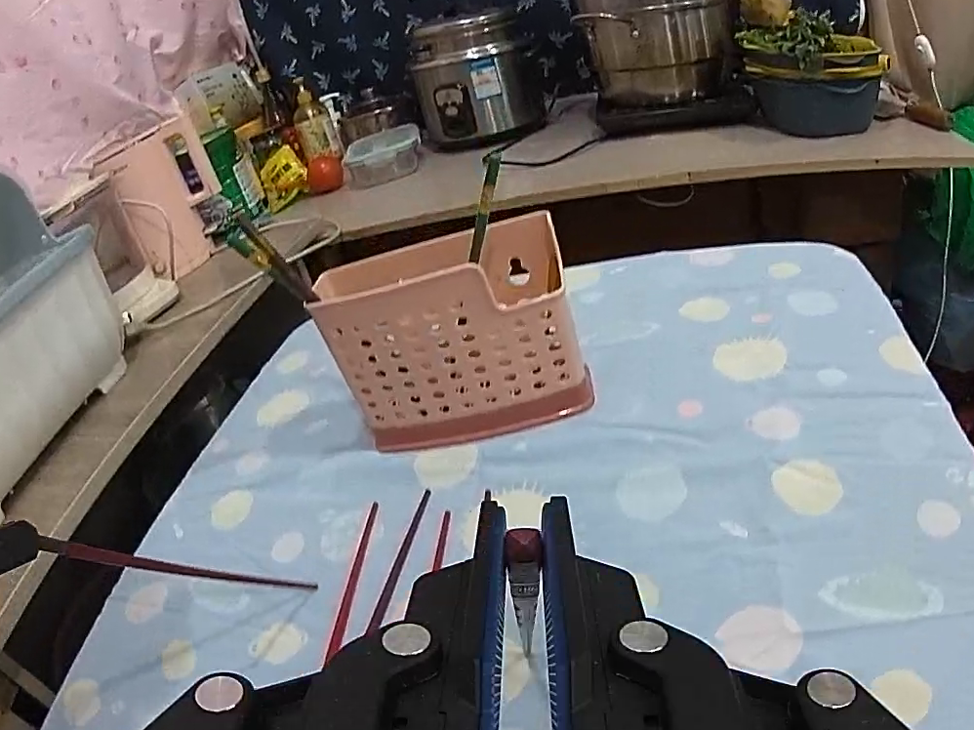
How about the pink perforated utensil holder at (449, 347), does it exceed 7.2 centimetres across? Yes.
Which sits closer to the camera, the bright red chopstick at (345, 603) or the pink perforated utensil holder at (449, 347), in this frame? The bright red chopstick.
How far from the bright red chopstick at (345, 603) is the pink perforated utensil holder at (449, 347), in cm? About 19.4 centimetres.
